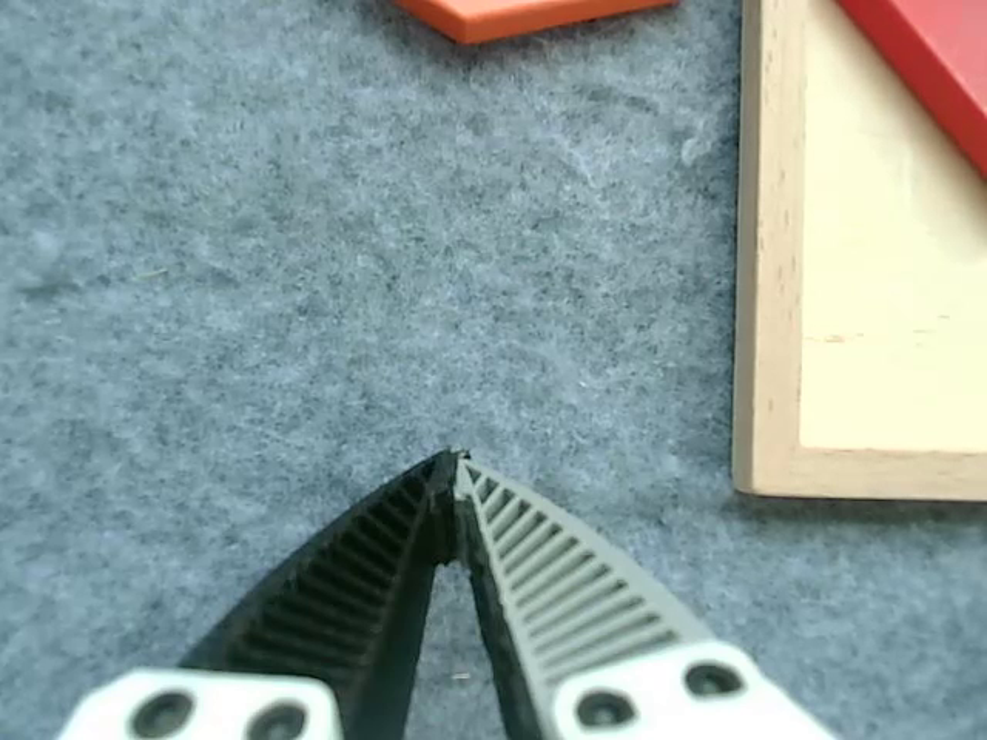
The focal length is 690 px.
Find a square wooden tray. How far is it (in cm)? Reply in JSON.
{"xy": [861, 400], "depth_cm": 13.6}
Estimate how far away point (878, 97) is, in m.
0.140
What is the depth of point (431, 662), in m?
0.128
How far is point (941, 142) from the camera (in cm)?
14.0
